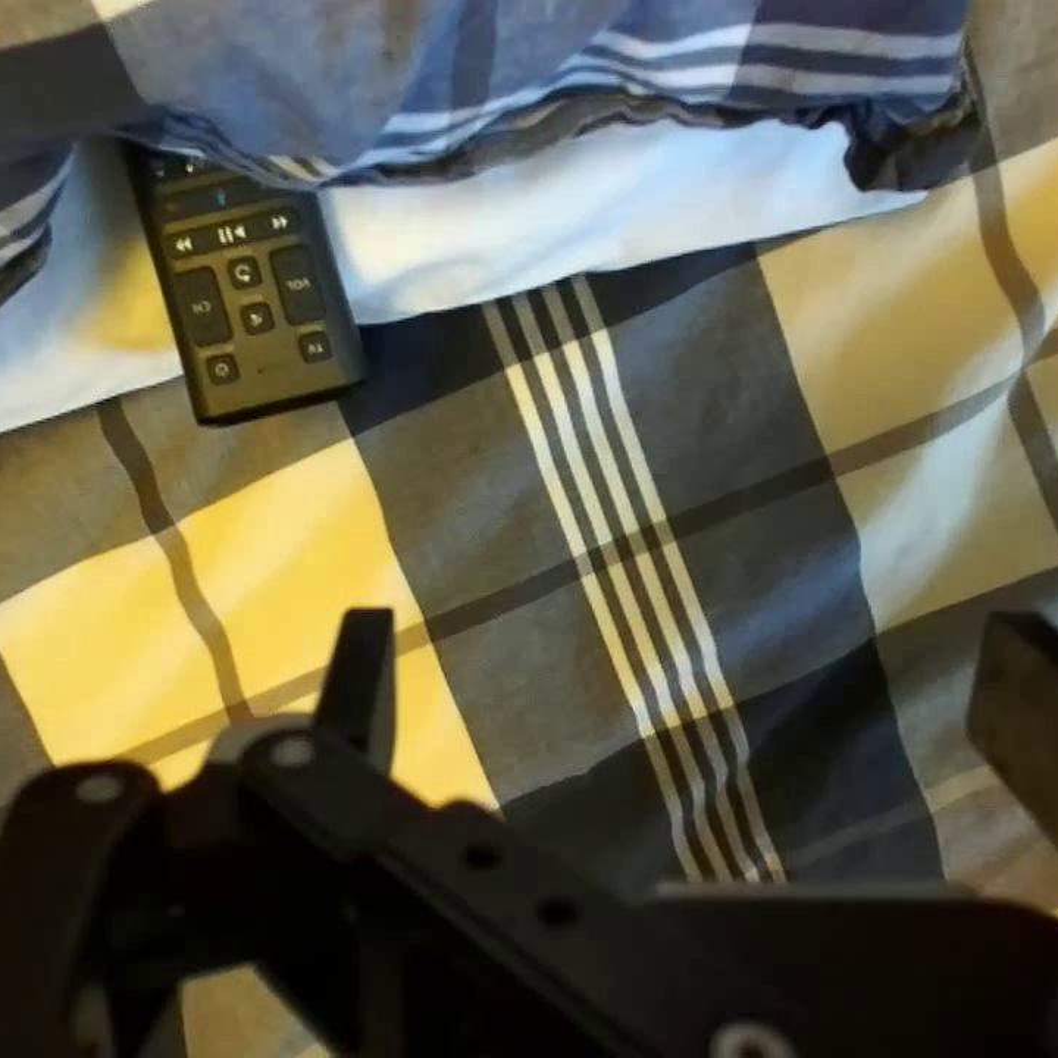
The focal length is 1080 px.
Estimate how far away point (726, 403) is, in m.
0.386
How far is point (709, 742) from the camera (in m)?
0.410
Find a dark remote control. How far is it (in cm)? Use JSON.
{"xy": [235, 232], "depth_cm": 28.7}
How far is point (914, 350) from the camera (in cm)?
37.8
